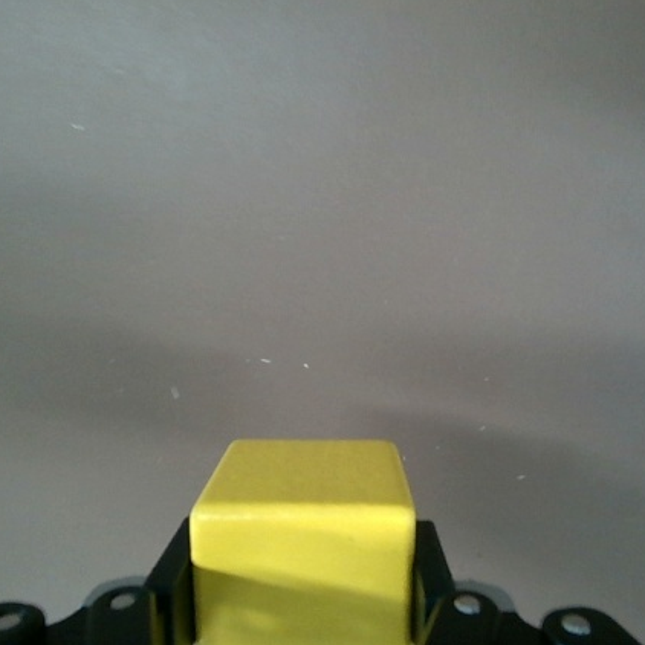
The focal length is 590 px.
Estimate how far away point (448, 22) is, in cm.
27.1
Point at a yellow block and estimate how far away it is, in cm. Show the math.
Pixel: (303, 526)
Endpoints: (194, 570), (410, 570)
Span in pixels = 410 − 194 = 216 px
Actual span ≈ 4.8 cm
Depth = focal length × actual span / span in pixels = 590 × 4.8 / 216 = 13.1 cm
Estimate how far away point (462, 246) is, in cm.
29.4
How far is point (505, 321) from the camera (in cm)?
30.0
